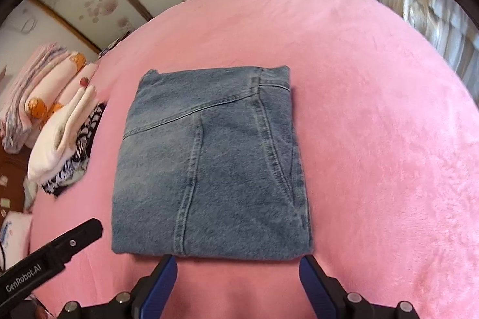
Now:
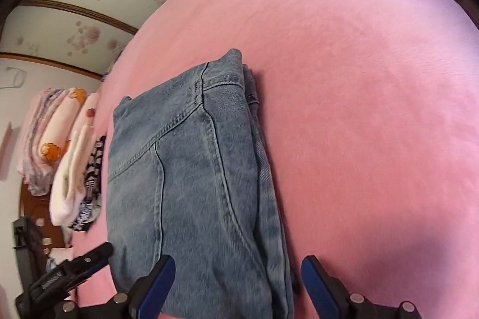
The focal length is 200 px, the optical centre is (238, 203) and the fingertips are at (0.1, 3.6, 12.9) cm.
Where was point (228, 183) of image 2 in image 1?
[276, 146]
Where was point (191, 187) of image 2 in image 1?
[237, 147]
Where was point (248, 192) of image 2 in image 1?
[287, 155]
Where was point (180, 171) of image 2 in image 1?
[224, 136]
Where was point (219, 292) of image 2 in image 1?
[255, 226]
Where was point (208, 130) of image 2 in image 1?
[258, 112]
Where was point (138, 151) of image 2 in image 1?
[174, 114]
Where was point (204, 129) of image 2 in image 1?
[255, 111]
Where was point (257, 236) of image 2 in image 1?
[291, 184]
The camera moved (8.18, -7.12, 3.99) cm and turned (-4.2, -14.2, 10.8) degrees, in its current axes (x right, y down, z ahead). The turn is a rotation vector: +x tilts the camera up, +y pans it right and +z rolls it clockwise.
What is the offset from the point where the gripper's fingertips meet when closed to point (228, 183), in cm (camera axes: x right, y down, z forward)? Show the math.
In image 1: (276, 146)
Lens distortion: small
Without the rotation = (276, 146) rotated by (4.2, 14.2, -10.8) degrees = (318, 113)
Parallax in x = 318 - 228 = 90 px
Pixels from centre = 318 - 238 = 80 px
Depth = (focal length * move right - pixels from centre * move ahead) / parallax = (200 * 8.18 - 80 * 3.99) / 90 = (1636 - 319.2) / 90 = 1316.8 / 90 = 14.6 cm
Right of the camera = (x - centre x) * depth / focal length = (228 - 238) * 14.6 / 200 = -0.7 cm
Down from the camera = (y - centre y) * depth / focal length = (183 - 203) * 14.6 / 200 = -1.5 cm
Offset = (right, down, depth) - fingertips = (-0.7, -1.5, 14.6) - (0.1, 3.6, 12.9) = (-0.8, -5.1, 1.7) cm
Between the fingers? no
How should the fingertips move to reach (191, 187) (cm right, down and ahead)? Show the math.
In image 1: (237, 147)
Lens distortion: small
Without the rotation = (237, 147) rotated by (4.2, 14.2, -10.8) degrees = (275, 126)
Parallax in x = 275 - 191 = 84 px
Pixels from centre = 275 - 238 = 37 px
Depth = (focal length * move right - pixels from centre * move ahead) / parallax = (200 * 8.18 - 37 * 3.99) / 84 = (1636 - 147.63) / 84 = 1488.37 / 84 = 17.7 cm
Right of the camera = (x - centre x) * depth / focal length = (191 - 238) * 17.7 / 200 = -4.2 cm
Down from the camera = (y - centre y) * depth / focal length = (187 - 203) * 17.7 / 200 = -1.4 cm
Offset = (right, down, depth) - fingertips = (-4.2, -1.4, 17.7) - (0.1, 3.6, 12.9) = (-4.3, -5.0, 4.8) cm
Between the fingers? no
